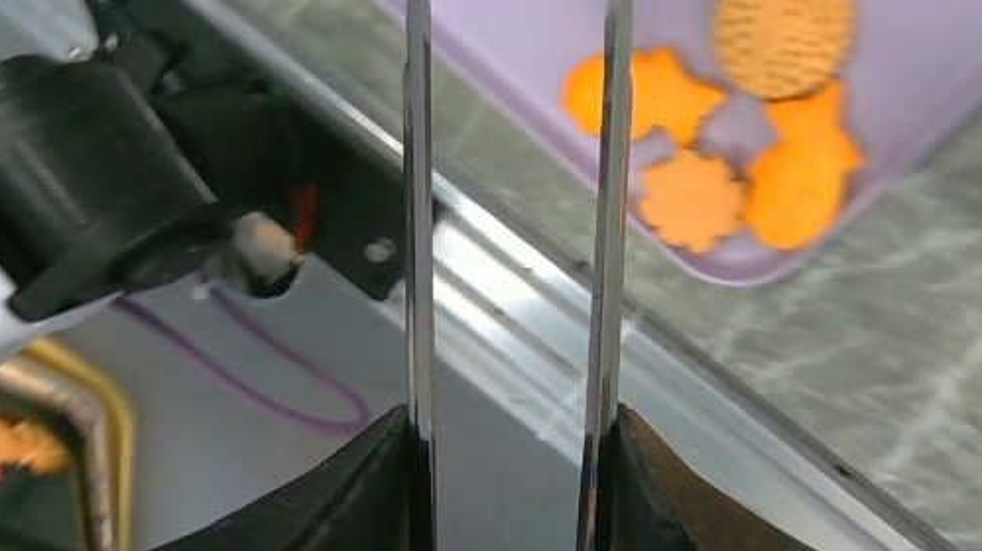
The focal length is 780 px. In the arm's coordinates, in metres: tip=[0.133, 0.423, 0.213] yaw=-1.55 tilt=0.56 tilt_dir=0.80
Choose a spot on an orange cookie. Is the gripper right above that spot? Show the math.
Orange cookie: at (693, 193)
Spot straight below the gripper: (723, 168)
Offset right in the picture ≈ -0.011 m
Offset up in the picture ≈ -0.012 m
Picture right, in the arm's axes = (cos(yaw), sin(yaw)) = (cos(-1.55), sin(-1.55)) = (0.021, -1.000)
Picture up, in the arm's axes = (-sin(yaw), cos(yaw)) = (1.000, 0.021)
Move = offset right * picture right + offset up * picture up = -0.011 * (0.021, -1.000) + (-0.012) * (1.000, 0.021) = (-0.012, 0.011) m
New position = tip + move = (0.133, 0.423) + (-0.012, 0.011) = (0.121, 0.434) m
Length of the move = sqrt((-0.012)^2 + 0.011^2) = 0.016 m
Lined up (within 0.02 m)? 0.016 < 0.02, so yes
